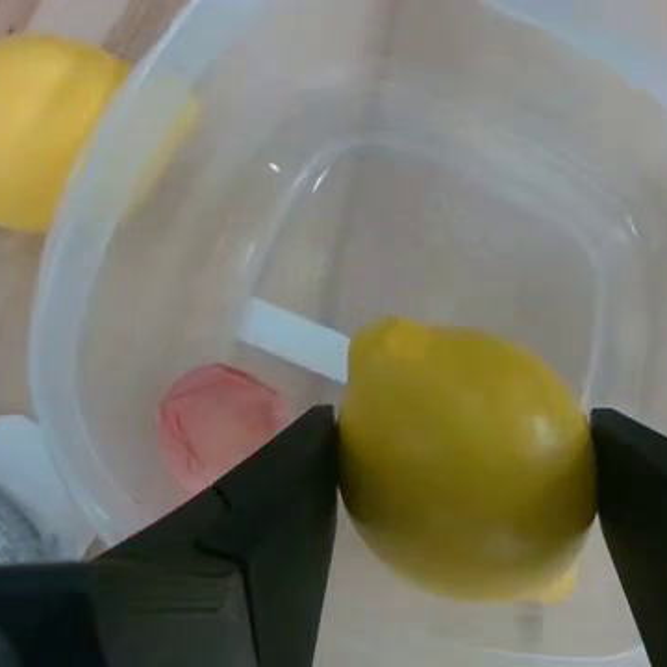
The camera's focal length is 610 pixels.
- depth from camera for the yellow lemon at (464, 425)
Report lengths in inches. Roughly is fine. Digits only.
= 3
